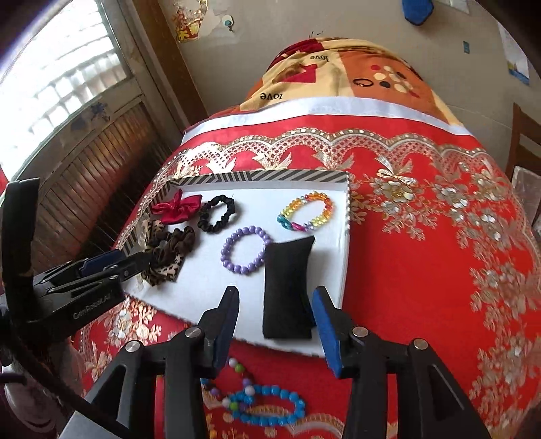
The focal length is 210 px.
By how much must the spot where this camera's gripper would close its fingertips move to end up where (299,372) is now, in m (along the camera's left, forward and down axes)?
(-0.025, 0.038, 0.090)

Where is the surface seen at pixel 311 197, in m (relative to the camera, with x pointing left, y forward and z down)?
(-0.055, 0.284, -0.058)

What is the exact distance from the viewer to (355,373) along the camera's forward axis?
61mm

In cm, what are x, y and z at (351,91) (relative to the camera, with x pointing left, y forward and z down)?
(-16.6, 33.4, -31.1)

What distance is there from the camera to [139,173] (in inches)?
20.97

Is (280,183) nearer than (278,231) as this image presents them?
No

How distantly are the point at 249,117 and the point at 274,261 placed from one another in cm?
35.4

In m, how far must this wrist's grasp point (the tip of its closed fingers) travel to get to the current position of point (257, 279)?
0.109

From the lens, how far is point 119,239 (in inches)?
14.37

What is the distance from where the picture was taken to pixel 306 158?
1.101 ft

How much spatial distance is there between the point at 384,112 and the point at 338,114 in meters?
0.094

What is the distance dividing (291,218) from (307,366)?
0.183 metres

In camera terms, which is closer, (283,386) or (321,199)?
(283,386)

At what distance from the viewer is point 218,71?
562 mm

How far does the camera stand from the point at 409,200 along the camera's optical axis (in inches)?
9.85

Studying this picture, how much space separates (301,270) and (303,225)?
72mm

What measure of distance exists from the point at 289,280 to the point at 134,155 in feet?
2.017

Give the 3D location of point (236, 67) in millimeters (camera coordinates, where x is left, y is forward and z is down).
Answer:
(128, 544, -609)

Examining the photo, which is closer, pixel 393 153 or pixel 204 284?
pixel 204 284

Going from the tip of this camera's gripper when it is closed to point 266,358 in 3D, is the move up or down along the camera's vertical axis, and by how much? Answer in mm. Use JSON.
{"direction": "down", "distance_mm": 81}

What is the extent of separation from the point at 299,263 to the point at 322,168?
196 mm

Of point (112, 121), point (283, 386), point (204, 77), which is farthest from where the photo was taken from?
point (204, 77)

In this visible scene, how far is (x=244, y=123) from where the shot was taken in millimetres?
402

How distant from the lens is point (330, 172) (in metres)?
0.264

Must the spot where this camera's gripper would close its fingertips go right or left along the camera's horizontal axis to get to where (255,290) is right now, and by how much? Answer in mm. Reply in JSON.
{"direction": "left", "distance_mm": 20}

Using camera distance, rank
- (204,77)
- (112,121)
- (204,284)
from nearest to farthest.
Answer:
1. (204,284)
2. (112,121)
3. (204,77)

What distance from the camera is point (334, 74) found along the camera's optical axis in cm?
36.3
